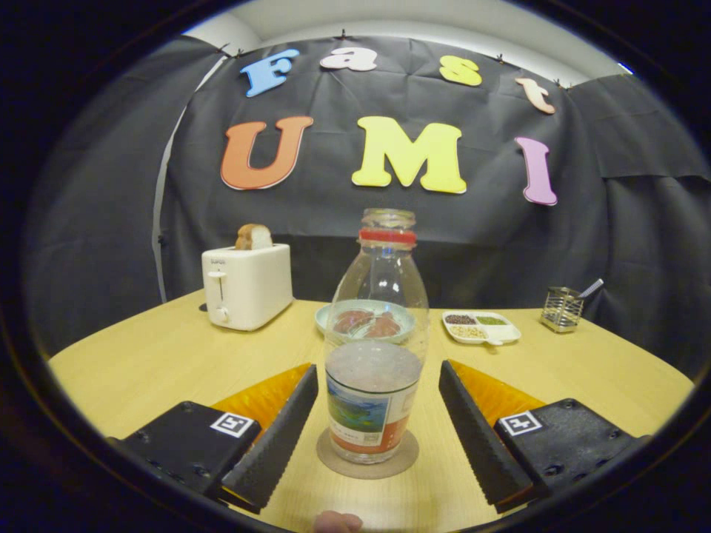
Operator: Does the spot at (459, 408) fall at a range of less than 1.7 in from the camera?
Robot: No
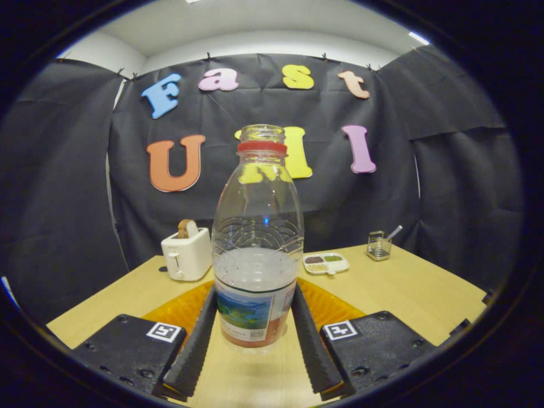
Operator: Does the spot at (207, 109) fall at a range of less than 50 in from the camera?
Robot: Yes
